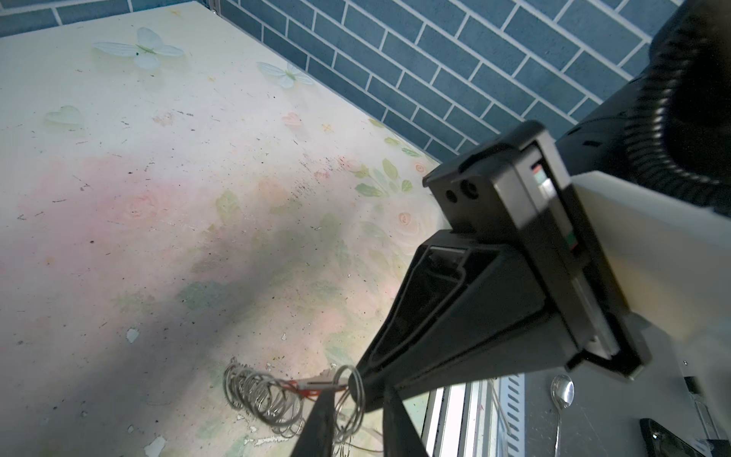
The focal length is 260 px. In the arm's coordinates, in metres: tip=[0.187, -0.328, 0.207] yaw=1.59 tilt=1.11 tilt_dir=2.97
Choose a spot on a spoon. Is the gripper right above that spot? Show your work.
Spoon: at (564, 402)
Spot straight below the gripper: (286, 417)
Offset right in the image ≈ 0.385 m
Offset up in the image ≈ 0.018 m
Image right, in the arm's axes = (cos(yaw), sin(yaw)) = (cos(1.59), sin(1.59)) = (-0.019, 1.000)
Image up, in the arm's axes = (-sin(yaw), cos(yaw)) = (-1.000, -0.019)
Move = offset right · image right + offset up · image up = 0.385 · (-0.019, 1.000) + 0.018 · (-1.000, -0.019) = (-0.025, 0.385) m
Goal = tip + move = (0.187, -0.328) + (-0.025, 0.385) = (0.162, 0.057) m
Distance to move = √((-0.025)² + 0.385²) = 0.386 m
Lined up (within 0.02 m)? 0.386 ≥ 0.02, so no
